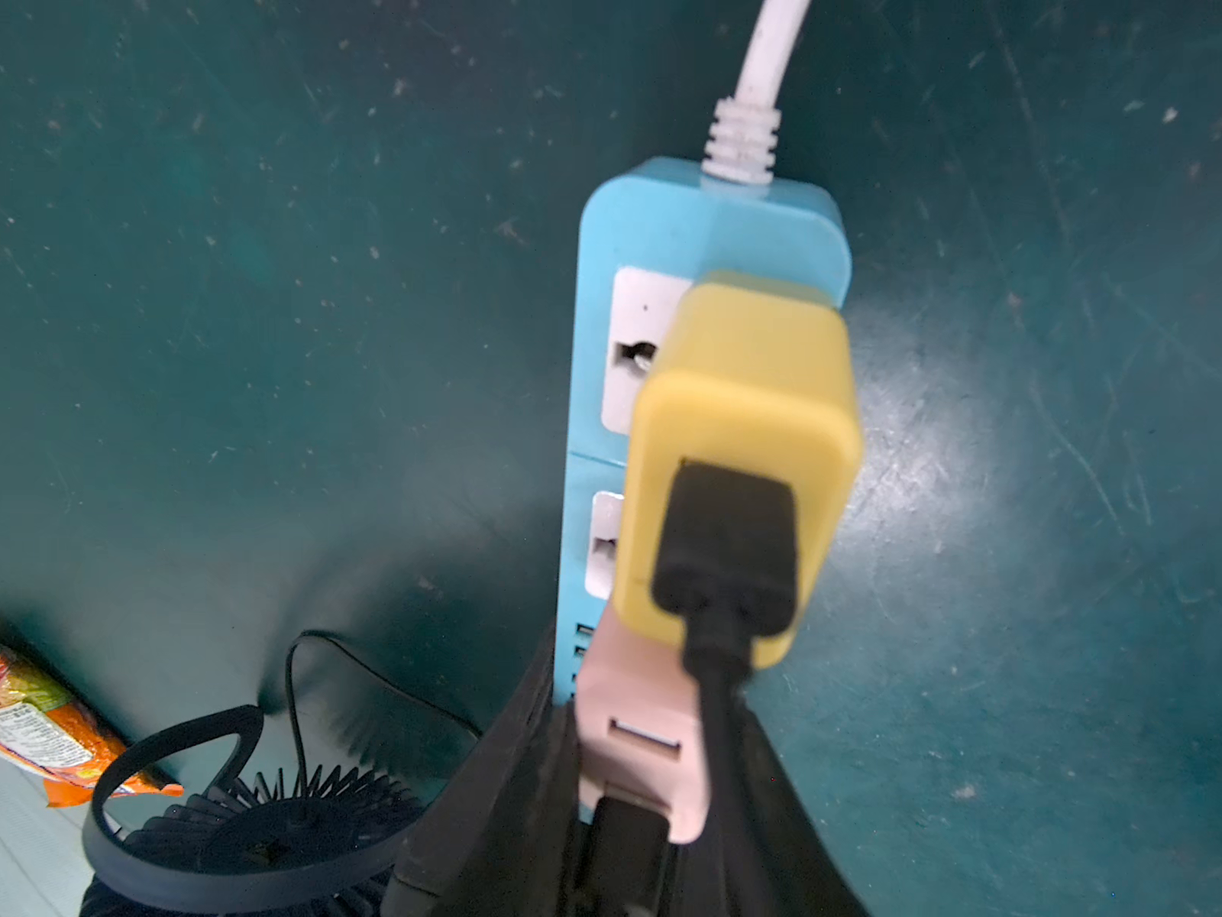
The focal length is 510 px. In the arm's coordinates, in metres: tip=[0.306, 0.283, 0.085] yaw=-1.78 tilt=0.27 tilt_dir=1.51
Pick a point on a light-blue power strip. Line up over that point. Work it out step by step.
Light-blue power strip: at (679, 224)
Spot straight below the gripper: (636, 742)
Offset right in the picture ≈ -0.003 m
Offset up in the picture ≈ 0.079 m
Picture right, in the arm's axes = (cos(yaw), sin(yaw)) = (cos(-1.78), sin(-1.78)) = (-0.208, -0.978)
Picture up, in the arm's axes = (-sin(yaw), cos(yaw)) = (0.978, -0.208)
Move = offset right × picture right + offset up × picture up = -0.003 × (-0.208, -0.978) + 0.079 × (0.978, -0.208) = (0.078, -0.013) m
Goal = tip + move = (0.306, 0.283) + (0.078, -0.013) = (0.384, 0.270) m
Length of the move = √(0.078² + (-0.013)²) = 0.079 m
Lined up before moving (within 0.02 m)? 0.079 ≥ 0.02, so no
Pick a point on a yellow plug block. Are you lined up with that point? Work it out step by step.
Yellow plug block: at (745, 403)
Spot straight below the gripper: (636, 742)
Offset right in the picture ≈ 0.012 m
Offset up in the picture ≈ 0.064 m
Picture right, in the arm's axes = (cos(yaw), sin(yaw)) = (cos(-1.78), sin(-1.78)) = (-0.208, -0.978)
Picture up, in the arm's axes = (-sin(yaw), cos(yaw)) = (0.978, -0.208)
Move = offset right × picture right + offset up × picture up = 0.012 × (-0.208, -0.978) + 0.064 × (0.978, -0.208) = (0.060, -0.025) m
Goal = tip + move = (0.306, 0.283) + (0.060, -0.025) = (0.366, 0.258) m
Length of the move = √(0.060² + (-0.025)²) = 0.065 m
Lined up (within 0.02 m)? 0.065 ≥ 0.02, so no
